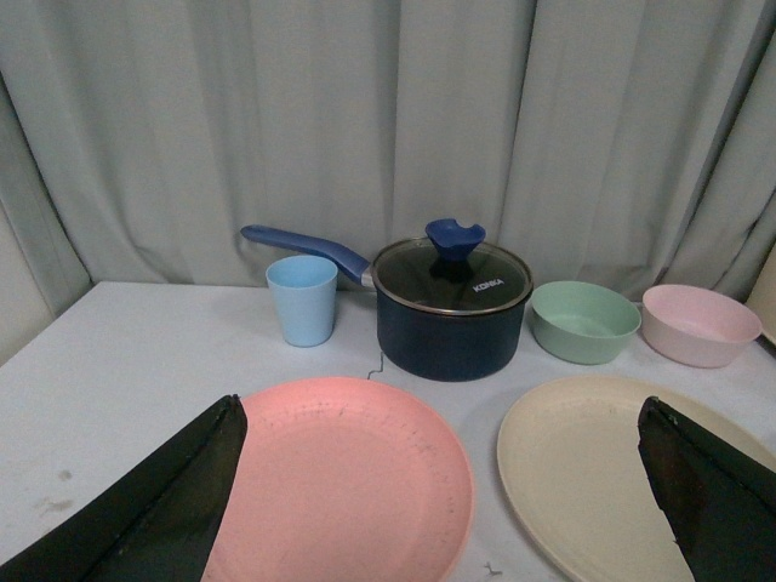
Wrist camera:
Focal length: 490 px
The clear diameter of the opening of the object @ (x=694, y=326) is 115 mm.
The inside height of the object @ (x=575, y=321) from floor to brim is 42 mm.
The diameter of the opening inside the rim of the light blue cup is 71 mm.
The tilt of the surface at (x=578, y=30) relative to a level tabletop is 84 degrees.
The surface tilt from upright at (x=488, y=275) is 89 degrees.
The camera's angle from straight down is 60 degrees.
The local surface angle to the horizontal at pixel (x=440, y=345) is 84 degrees.
